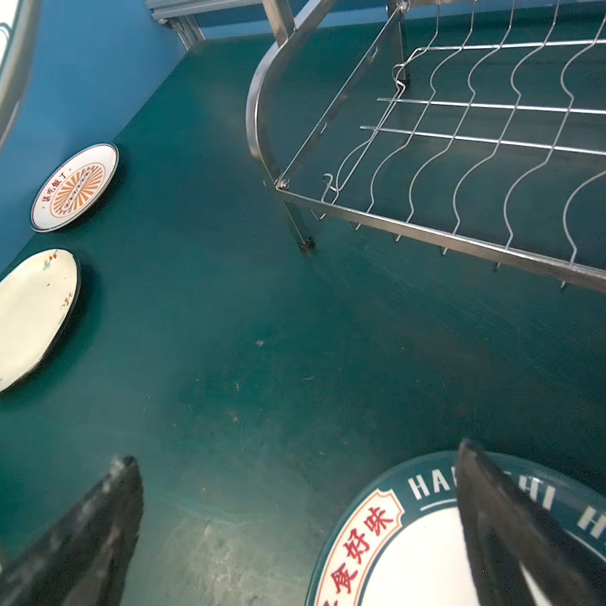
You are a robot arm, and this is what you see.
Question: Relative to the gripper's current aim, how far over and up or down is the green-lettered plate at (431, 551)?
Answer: right by 8.3 cm, down by 13.1 cm

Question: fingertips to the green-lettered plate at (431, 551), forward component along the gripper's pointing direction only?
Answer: 5.0 cm

